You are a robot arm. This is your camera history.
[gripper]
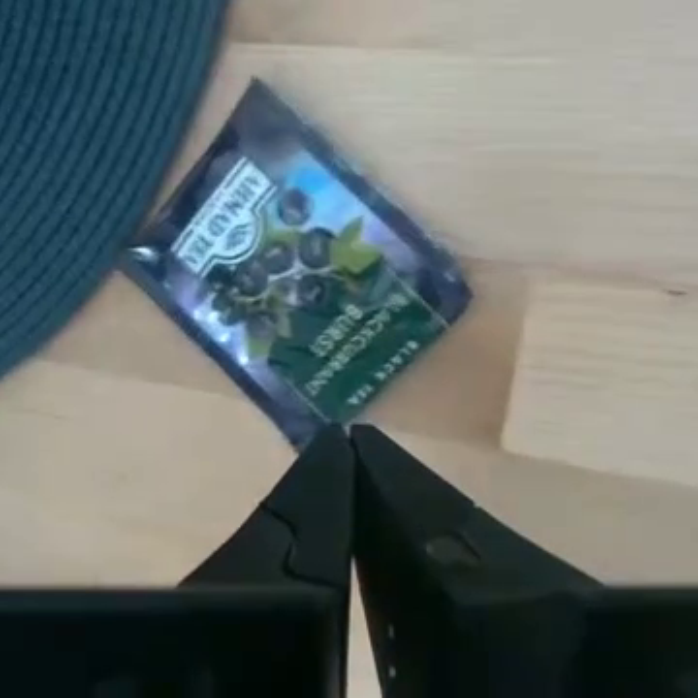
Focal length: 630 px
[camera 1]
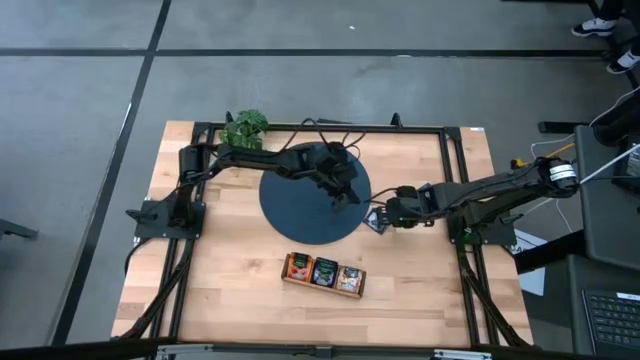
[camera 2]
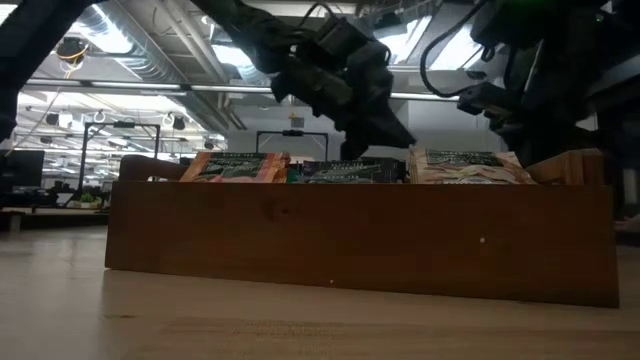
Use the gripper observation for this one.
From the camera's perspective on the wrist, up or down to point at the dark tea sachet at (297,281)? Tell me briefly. Needs to go up.
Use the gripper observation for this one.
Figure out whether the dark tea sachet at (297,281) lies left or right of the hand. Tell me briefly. Left for the dark tea sachet at (297,281).
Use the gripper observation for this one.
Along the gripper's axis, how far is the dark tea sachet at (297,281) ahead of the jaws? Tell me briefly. About 5.9 cm.
